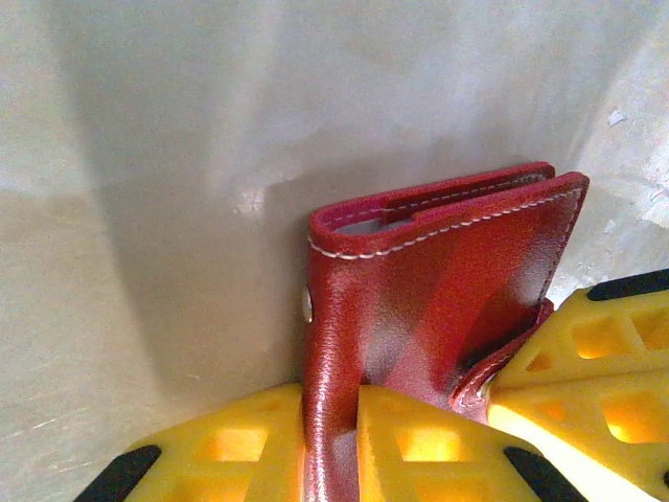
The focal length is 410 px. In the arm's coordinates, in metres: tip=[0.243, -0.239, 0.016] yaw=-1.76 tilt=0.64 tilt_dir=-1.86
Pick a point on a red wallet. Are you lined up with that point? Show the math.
Red wallet: at (431, 274)
Going straight down, the gripper lands at: (331, 404)
Offset right in the picture: about 0.016 m
Offset up in the picture: about 0.035 m
Picture right, in the arm's axes = (cos(yaw), sin(yaw)) = (cos(-1.76), sin(-1.76)) = (-0.188, -0.982)
Picture up, in the arm's axes = (-sin(yaw), cos(yaw)) = (0.982, -0.188)
Move = offset right * picture right + offset up * picture up = 0.016 * (-0.188, -0.982) + 0.035 * (0.982, -0.188) = (0.031, -0.022) m
Target = tip + move = (0.243, -0.239) + (0.031, -0.022) = (0.274, -0.261) m
Distance to move = sqrt(0.031^2 + (-0.022)^2) = 0.038 m
Lined up (within 0.02 m)? 0.038 >= 0.02, so no
